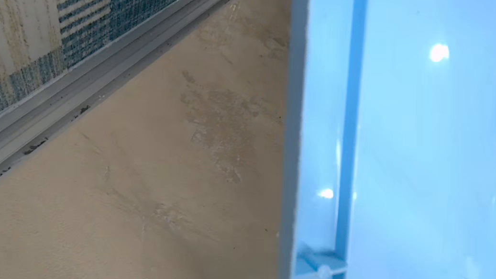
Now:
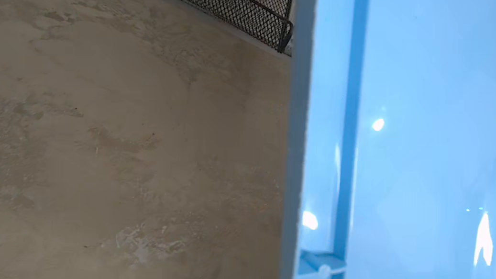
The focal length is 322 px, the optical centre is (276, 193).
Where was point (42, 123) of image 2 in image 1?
[256, 121]
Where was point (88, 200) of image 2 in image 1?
[275, 193]
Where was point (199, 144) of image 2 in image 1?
hidden
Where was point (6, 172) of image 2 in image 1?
[227, 150]
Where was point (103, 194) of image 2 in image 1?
hidden
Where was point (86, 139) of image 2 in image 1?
[282, 144]
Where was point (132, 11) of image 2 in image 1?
hidden
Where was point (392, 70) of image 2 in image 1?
moved
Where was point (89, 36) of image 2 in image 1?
hidden
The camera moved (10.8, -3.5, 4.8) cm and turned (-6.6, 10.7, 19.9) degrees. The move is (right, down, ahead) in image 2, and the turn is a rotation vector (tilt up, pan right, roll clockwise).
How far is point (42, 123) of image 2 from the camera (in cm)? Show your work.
Same point in image 1: (256, 121)
Lens distortion: small
Without the rotation = (256, 121) rotated by (6.6, -10.7, -19.9) degrees = (162, 101)
Shift in x = 162 - 42 = 120 px
Pixels from centre = 162 - 276 = -114 px
Depth = (focal length × move right - pixels from centre × move ahead) / shift = (322 × 10.8 - (-114) × 4.8) / 120 = (3477.6 - (-547.2)) / 120 = 4024.8 / 120 = 33.5 cm
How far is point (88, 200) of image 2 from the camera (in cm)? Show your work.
Same point in image 1: (275, 193)
Lens distortion: small
Without the rotation = (275, 193) rotated by (6.6, -10.7, -19.9) degrees = (209, 167)
Shift in x = 209 - 88 = 121 px
Pixels from centre = 209 - 276 = -67 px
Depth = (focal length × move right - pixels from centre × move ahead) / shift = (322 × 10.8 - (-67) × 4.8) / 121 = (3477.6 - (-321.6)) / 121 = 3799.2 / 121 = 31.4 cm
